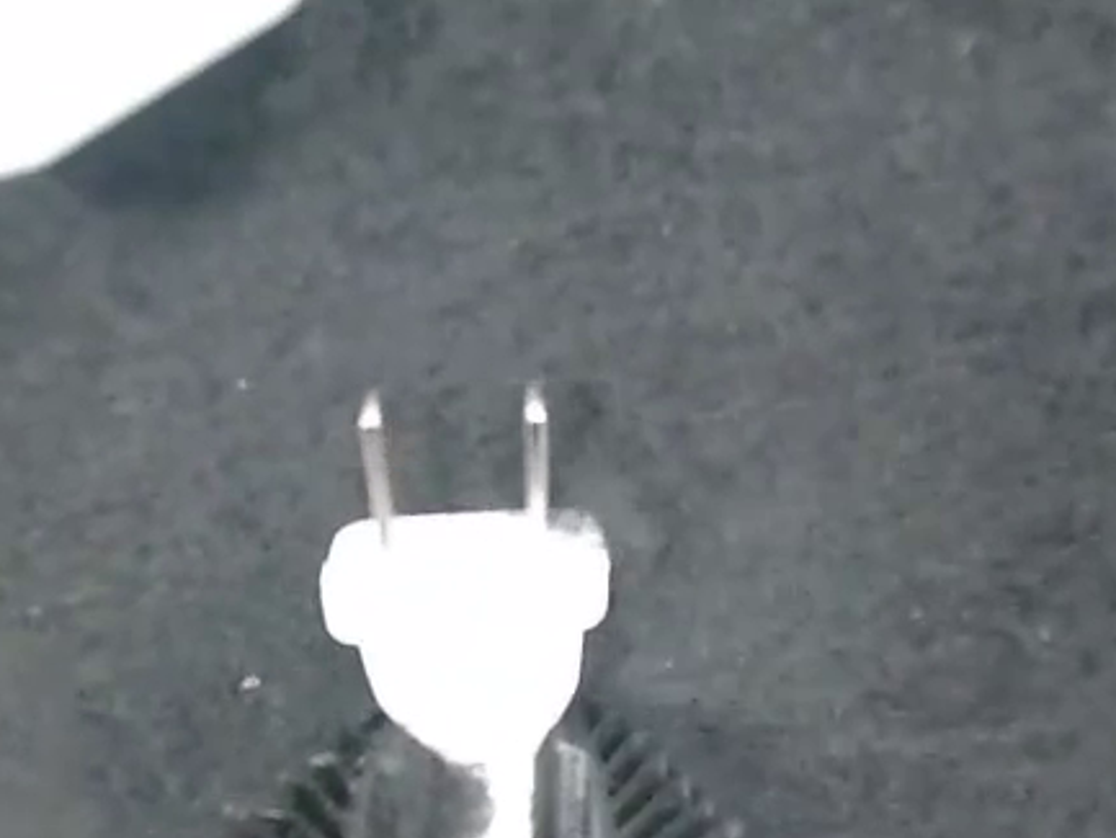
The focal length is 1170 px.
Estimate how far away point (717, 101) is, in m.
0.093
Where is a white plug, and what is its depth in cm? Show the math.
Location: (467, 609)
Opposite edges: (320, 590), (580, 654)
Size in the image = √((580 − 320)² + (654 − 590)²) = 268 px
Actual size ≈ 2.5 cm
Distance = focal length × actual size / size in the image = 1170 × 2.5 / 268 = 10.9 cm
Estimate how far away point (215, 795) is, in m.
0.119
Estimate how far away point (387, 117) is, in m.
0.093
